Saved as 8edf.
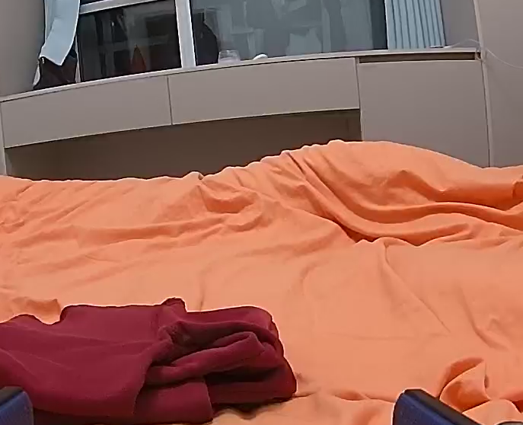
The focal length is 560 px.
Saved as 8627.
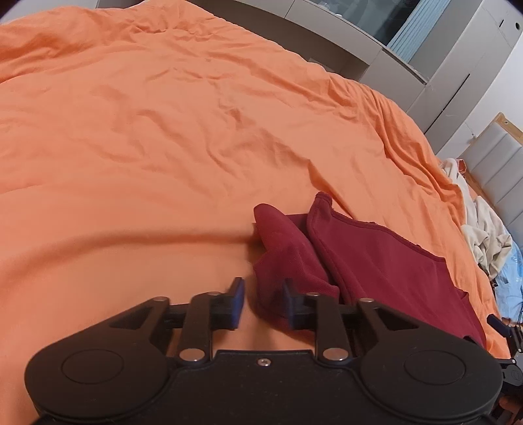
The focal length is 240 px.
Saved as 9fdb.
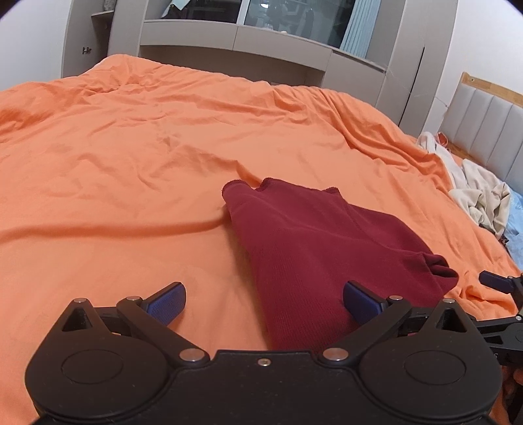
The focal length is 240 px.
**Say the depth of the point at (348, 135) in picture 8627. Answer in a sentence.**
The picture puts the point at (348, 135) in picture 8627 at a depth of 63.5 centimetres.

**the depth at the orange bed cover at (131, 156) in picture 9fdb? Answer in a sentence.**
The orange bed cover at (131, 156) in picture 9fdb has a depth from the camera of 37.5 centimetres.

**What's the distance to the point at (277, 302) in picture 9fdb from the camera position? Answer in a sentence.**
The point at (277, 302) in picture 9fdb sits 15.1 centimetres from the camera.

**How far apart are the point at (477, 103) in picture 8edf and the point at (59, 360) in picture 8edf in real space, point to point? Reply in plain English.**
Straight-line distance, the point at (477, 103) in picture 8edf to the point at (59, 360) in picture 8edf: 188.0 centimetres.

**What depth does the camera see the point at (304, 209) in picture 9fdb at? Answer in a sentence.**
The scene depth at the point at (304, 209) in picture 9fdb is 31.8 centimetres.

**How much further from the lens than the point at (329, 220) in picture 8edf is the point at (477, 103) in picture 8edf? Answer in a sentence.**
Behind the point at (329, 220) in picture 8edf, at a greater camera distance, sits the point at (477, 103) in picture 8edf, by 90.3 centimetres.

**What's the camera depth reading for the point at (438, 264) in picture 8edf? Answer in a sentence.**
Measured from the camera, the point at (438, 264) in picture 8edf is 62.7 centimetres away.

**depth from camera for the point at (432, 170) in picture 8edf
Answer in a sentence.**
The point at (432, 170) in picture 8edf is at a depth of 98.2 centimetres.

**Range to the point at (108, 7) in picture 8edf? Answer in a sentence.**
From the lens, the point at (108, 7) in picture 8edf is about 257.8 centimetres away.

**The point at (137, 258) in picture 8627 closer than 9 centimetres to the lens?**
no

